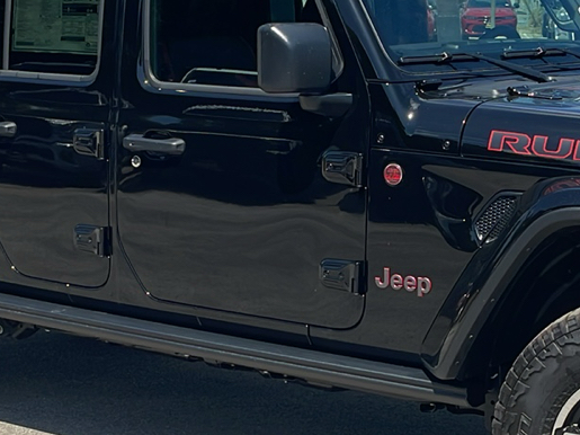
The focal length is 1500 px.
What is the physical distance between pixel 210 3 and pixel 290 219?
0.83 m

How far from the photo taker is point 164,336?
16.9ft

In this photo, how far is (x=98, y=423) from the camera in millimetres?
6129

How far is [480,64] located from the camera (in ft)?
16.2

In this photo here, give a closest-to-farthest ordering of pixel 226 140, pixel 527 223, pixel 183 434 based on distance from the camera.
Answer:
pixel 527 223
pixel 226 140
pixel 183 434

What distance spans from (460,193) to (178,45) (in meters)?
1.25

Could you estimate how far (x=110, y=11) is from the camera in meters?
5.31

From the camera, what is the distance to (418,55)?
15.7ft

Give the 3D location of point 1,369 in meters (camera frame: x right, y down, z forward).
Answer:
(-1.32, 0.70, 7.03)

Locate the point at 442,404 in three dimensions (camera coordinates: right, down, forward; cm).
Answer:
(46, 56, 453)

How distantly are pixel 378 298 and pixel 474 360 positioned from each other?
1.30ft

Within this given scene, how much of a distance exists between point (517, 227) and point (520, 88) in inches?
27.2

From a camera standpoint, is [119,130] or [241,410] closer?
[119,130]

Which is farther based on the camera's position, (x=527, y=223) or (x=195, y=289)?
(x=195, y=289)

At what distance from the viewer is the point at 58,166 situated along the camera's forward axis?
5417 mm

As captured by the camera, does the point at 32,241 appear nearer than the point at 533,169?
No

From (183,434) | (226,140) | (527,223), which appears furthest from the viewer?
(183,434)

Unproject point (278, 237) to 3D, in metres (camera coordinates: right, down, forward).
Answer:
(-0.03, 0.06, 4.86)

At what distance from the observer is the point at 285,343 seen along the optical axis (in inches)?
195

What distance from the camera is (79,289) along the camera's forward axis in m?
5.45

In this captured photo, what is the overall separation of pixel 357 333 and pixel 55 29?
1674 mm

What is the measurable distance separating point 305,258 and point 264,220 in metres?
0.20

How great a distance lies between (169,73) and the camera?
203 inches
